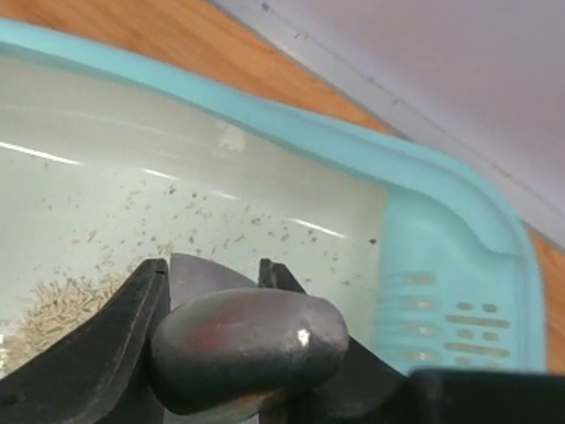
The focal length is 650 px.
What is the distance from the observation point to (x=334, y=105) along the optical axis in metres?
0.490

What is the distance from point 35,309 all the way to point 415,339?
0.239 metres

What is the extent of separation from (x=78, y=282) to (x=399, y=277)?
0.683ft

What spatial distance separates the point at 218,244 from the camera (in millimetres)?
442

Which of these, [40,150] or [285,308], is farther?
[40,150]

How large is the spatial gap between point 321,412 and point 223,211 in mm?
383

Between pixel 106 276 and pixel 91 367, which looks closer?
pixel 91 367

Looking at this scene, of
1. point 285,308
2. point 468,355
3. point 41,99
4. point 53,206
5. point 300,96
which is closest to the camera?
point 285,308

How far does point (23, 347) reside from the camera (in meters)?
0.403

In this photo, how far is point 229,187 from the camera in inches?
17.58

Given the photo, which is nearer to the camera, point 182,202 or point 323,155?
point 323,155

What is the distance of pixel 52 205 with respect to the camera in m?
0.434

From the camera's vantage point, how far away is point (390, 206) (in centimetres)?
36.0

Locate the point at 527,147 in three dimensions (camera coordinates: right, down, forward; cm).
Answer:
(16.6, -4.4, 46.6)

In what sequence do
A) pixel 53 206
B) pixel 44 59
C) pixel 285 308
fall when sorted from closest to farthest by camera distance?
pixel 285 308, pixel 44 59, pixel 53 206

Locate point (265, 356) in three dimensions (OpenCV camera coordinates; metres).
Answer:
(-0.002, 0.018, 0.081)

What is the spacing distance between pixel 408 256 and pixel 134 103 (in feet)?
0.598

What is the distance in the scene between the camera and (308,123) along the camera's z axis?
1.118ft

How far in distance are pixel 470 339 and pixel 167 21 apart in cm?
32.0

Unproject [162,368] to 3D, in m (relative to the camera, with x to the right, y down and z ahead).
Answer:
(-0.017, 0.022, 0.091)

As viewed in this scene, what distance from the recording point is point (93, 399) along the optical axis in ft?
0.244

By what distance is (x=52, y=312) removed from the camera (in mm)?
412

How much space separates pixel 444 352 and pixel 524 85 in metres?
0.186
